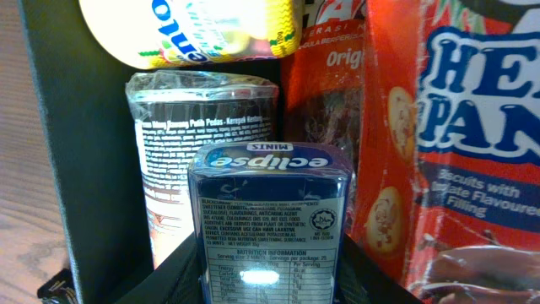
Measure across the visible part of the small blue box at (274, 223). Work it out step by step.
True span: about 3.6 cm
Edge pixels: (194, 223), (342, 223)
Span in pixels = 342 - 194 = 148 px
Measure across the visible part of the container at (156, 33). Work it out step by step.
True span: about 9.1 cm
Edge pixels: (94, 34), (300, 34)
Span in pixels = 300 - 94 = 206 px
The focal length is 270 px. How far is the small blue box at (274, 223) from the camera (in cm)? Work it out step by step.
Depth = focal length * true span / span in pixels = 270 * 3.6 / 148 = 6.6 cm
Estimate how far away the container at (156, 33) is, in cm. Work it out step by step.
Depth = focal length * true span / span in pixels = 270 * 9.1 / 206 = 11.9 cm
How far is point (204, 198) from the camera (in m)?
0.065
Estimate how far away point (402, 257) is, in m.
0.076
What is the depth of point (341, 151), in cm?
7.6
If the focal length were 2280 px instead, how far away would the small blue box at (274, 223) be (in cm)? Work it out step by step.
Depth = focal length * true span / span in pixels = 2280 * 3.6 / 148 = 55.5 cm
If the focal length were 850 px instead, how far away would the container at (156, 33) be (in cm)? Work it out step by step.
Depth = focal length * true span / span in pixels = 850 * 9.1 / 206 = 37.5 cm
